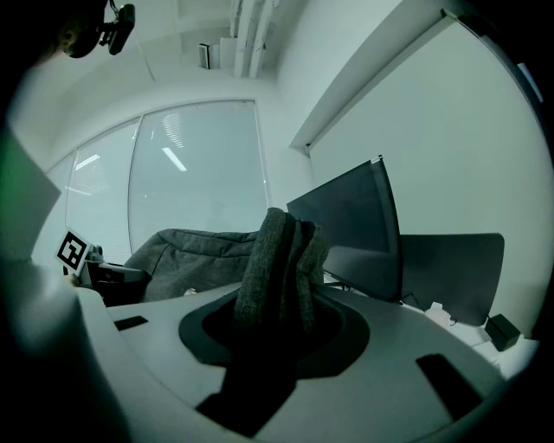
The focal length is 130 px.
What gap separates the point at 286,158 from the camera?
3.424 ft

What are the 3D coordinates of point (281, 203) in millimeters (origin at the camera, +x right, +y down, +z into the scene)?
(35, -121, 1008)

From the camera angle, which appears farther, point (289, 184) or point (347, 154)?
point (289, 184)

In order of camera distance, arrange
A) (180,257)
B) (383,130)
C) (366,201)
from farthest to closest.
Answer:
(383,130) → (366,201) → (180,257)

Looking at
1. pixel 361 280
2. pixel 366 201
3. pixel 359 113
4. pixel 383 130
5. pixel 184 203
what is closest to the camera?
pixel 366 201

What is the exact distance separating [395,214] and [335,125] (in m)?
0.776

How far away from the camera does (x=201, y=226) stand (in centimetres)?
87.6

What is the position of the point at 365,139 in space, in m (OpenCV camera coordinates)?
(0.449, -0.405, 0.529)

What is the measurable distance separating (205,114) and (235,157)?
54.9cm

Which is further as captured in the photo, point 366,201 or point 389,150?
point 389,150

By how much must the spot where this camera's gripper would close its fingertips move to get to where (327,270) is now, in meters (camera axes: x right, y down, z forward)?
(0.217, 0.160, 0.400)

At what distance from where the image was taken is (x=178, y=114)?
2.751ft

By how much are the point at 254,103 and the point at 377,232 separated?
1478 millimetres

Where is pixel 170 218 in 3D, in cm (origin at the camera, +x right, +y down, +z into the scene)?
(-78.8, -0.6, 81.5)

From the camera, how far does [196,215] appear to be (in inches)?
34.22

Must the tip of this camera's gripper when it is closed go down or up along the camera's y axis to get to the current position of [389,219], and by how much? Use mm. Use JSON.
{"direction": "up", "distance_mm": 53}

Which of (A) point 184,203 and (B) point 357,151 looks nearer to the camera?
(B) point 357,151

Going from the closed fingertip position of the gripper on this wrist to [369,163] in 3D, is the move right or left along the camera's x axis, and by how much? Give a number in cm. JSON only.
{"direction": "right", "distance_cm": 21.2}

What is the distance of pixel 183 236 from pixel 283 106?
1.401m

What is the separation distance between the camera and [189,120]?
86.7 cm

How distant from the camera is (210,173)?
91.1cm

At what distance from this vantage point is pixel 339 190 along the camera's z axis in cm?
35.7

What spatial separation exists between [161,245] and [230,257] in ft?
0.603

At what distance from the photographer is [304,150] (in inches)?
42.66

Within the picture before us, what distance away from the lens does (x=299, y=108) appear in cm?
79.5

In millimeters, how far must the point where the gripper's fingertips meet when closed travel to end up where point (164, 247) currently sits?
284

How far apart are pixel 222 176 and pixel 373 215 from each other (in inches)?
38.70
